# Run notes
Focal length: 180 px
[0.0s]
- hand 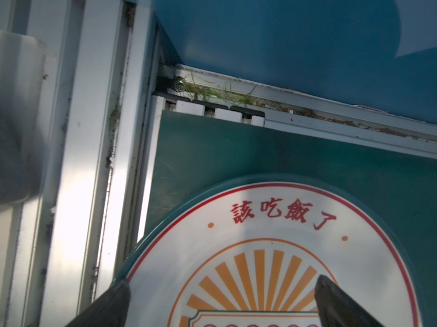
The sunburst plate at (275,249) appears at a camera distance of 0.115 m.
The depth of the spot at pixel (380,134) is 0.184 m.
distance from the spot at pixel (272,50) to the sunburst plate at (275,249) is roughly 0.130 m
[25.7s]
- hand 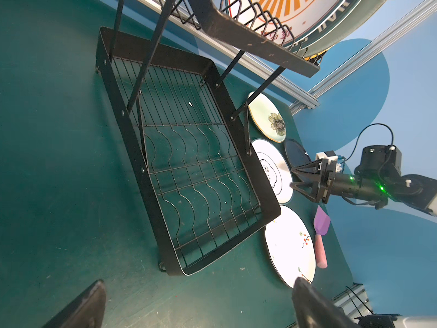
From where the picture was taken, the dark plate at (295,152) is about 0.724 m away.
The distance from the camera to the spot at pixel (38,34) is 0.297 m.
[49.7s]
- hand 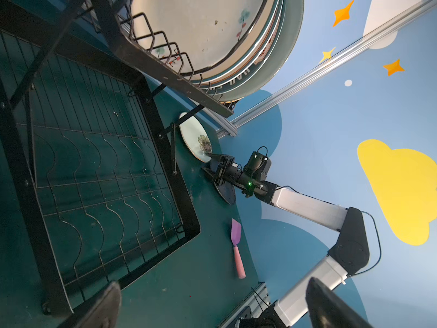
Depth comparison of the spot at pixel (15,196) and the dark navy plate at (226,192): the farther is the dark navy plate at (226,192).
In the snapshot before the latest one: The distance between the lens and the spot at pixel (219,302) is 0.311 m.
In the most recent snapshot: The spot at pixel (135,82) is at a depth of 0.489 m.
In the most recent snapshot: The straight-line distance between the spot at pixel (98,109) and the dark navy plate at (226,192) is 0.513 m.
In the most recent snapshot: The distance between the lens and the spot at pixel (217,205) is 0.673 m.
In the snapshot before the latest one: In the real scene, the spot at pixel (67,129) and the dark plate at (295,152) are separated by 0.691 m, point to point.
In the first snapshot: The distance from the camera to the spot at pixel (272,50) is 0.138 m.
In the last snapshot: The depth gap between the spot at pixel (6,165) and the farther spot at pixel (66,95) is 0.107 m.
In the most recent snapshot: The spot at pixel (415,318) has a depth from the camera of 0.554 m.
